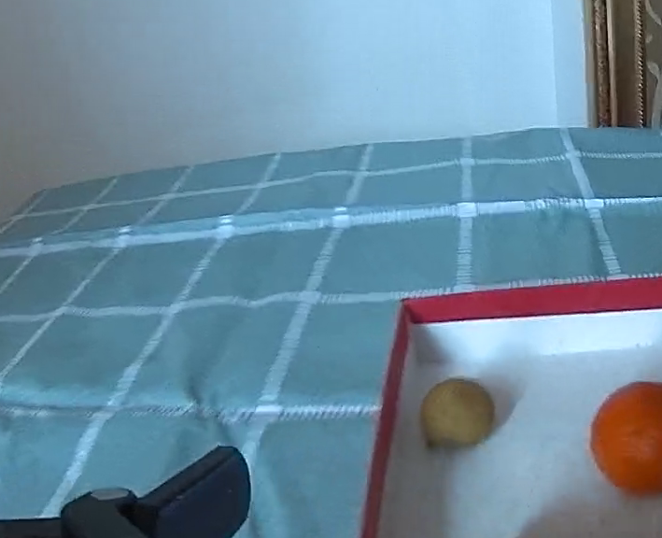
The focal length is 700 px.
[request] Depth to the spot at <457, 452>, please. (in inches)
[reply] Approx. 10.7 in.
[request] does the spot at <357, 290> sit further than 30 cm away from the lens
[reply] Yes.
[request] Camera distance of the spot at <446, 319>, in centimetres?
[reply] Approx. 32.1 cm.
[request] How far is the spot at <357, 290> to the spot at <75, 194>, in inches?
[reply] Approx. 15.9 in.
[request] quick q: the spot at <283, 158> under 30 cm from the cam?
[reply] No.
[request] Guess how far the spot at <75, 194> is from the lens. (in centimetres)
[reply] Approx. 68.6 cm.
